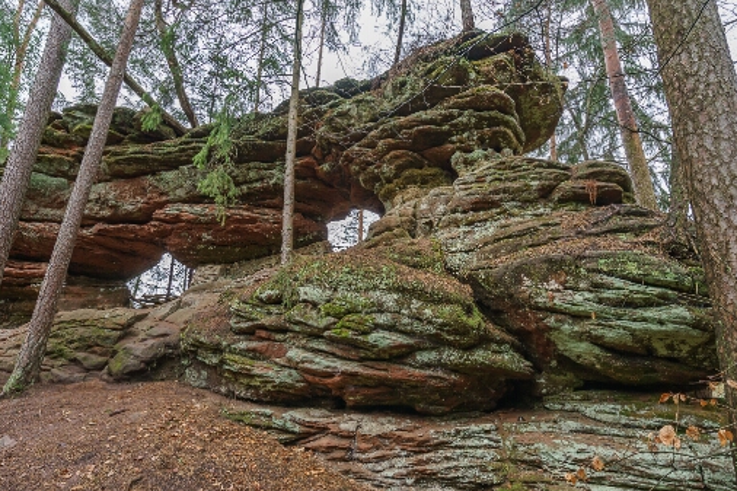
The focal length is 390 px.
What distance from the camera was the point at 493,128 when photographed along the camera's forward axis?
9.20 meters

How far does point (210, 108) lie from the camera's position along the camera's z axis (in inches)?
419

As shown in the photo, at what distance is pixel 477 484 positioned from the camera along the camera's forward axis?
15.0ft

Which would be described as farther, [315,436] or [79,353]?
[79,353]

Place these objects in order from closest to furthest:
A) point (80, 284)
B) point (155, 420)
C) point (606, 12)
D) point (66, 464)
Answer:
point (66, 464) → point (155, 420) → point (606, 12) → point (80, 284)

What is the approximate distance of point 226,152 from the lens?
9171 millimetres

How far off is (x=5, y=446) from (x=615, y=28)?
1332 cm

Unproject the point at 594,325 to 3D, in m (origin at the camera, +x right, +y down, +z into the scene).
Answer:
(2.85, 1.03, 4.98)

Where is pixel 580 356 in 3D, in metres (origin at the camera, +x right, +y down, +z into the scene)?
(2.74, 1.45, 5.10)

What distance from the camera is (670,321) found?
187 inches

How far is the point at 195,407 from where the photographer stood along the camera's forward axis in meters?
5.40

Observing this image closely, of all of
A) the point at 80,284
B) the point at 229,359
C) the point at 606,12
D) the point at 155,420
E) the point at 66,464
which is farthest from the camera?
the point at 80,284

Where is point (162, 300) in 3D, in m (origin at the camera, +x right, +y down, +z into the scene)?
(-7.11, 1.92, 12.94)

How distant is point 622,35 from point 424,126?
4564 mm

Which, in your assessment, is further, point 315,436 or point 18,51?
point 18,51

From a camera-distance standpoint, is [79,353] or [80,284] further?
[80,284]

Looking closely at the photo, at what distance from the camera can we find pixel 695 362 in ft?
15.8

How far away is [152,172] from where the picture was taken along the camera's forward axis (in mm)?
11510

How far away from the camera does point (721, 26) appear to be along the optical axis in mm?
3499

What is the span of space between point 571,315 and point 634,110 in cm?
642

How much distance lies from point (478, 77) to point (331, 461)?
862 cm

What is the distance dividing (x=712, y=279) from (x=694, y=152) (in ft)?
3.43

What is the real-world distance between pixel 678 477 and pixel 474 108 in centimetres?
769
